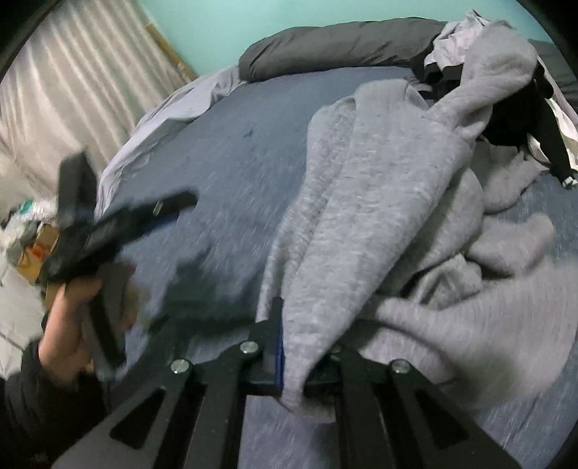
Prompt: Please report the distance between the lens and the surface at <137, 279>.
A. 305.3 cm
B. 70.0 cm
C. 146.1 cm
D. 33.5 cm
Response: D

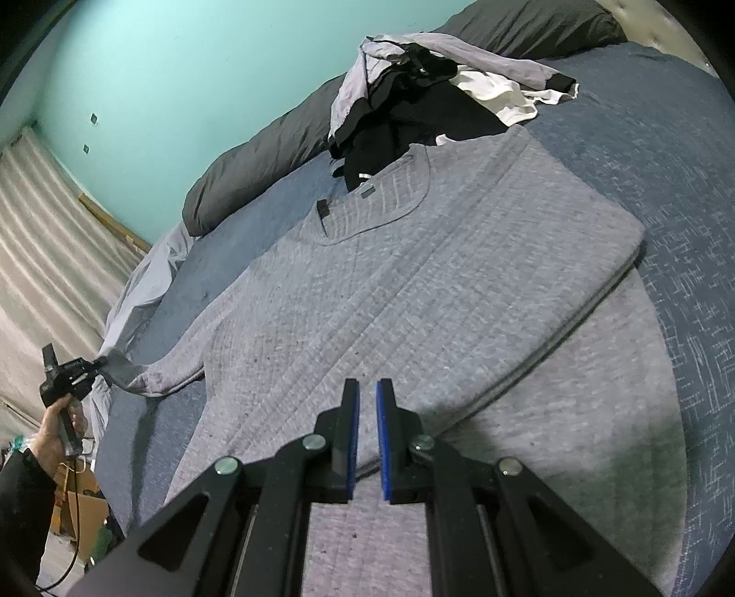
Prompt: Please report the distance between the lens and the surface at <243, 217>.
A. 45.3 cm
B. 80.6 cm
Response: B

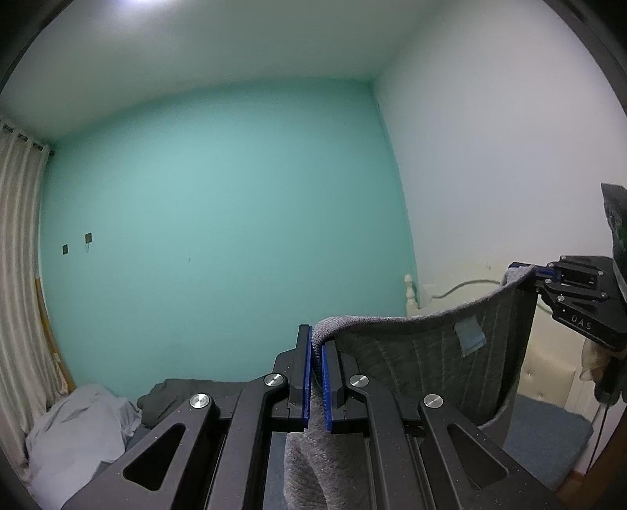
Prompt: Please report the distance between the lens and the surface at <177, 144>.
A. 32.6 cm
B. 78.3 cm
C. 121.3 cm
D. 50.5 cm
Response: C

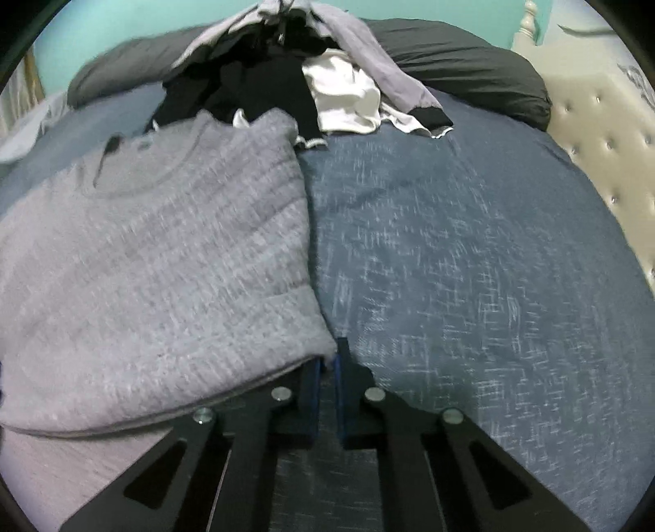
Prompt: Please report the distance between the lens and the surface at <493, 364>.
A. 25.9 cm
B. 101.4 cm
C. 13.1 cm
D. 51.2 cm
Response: C

